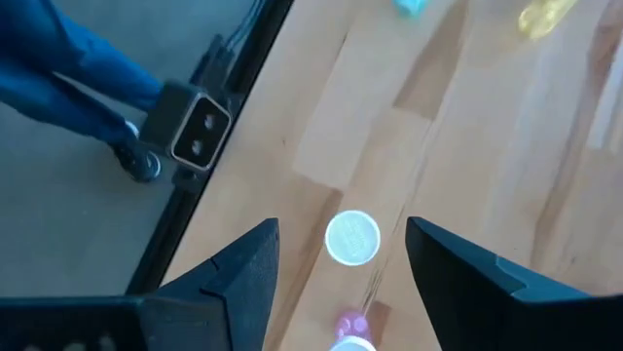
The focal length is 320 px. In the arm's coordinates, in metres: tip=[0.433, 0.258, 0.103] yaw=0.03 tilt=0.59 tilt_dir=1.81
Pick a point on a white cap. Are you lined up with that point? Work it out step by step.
White cap: pixel (353, 233)
Where the gripper would land: (353, 235)
Error right in the image: about 0.000 m
Error up in the image: about 0.001 m
Image right, in the arm's axes = (cos(yaw), sin(yaw)) = (cos(0.03), sin(0.03)) = (1.000, 0.030)
Image up, in the arm's axes = (-sin(yaw), cos(yaw)) = (-0.030, 1.000)
Move = error right * image right + error up * image up = 0.000 * (1.000, 0.030) + 0.001 * (-0.030, 1.000) = (0.000, 0.001) m
Target = tip + move = (0.433, 0.258) + (0.000, 0.001) = (0.433, 0.259) m
Distance to move = sqrt(0.000^2 + 0.001^2) = 0.001 m
Lined up (within 0.02 m)? 0.001 < 0.02, so yes
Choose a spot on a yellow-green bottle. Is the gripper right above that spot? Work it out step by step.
Yellow-green bottle: pixel (535, 20)
Where the gripper would land: (353, 235)
Error right in the image: about 0.129 m
Error up in the image: about 0.149 m
Image right, in the arm's axes = (cos(yaw), sin(yaw)) = (cos(0.03), sin(0.03)) = (1.000, 0.030)
Image up, in the arm's axes = (-sin(yaw), cos(yaw)) = (-0.030, 1.000)
Move = error right * image right + error up * image up = 0.129 * (1.000, 0.030) + 0.149 * (-0.030, 1.000) = (0.125, 0.153) m
Target = tip + move = (0.433, 0.258) + (0.125, 0.153) = (0.558, 0.411) m
Distance to move = sqrt(0.125^2 + 0.153^2) = 0.198 m
Lined up (within 0.02 m)? 0.198 >= 0.02, so no
